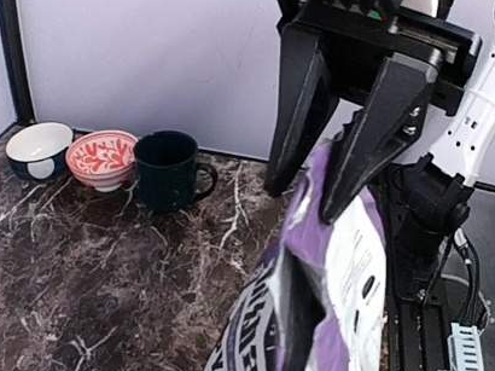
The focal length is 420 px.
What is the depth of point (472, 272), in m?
0.535
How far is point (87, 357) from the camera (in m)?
0.404
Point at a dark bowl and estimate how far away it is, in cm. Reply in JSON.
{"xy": [36, 150], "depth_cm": 55.4}
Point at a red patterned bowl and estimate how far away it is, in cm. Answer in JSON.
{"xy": [100, 160], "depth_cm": 61.4}
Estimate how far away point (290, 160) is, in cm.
18.8
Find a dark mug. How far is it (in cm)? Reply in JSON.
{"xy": [166, 154], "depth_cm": 58.5}
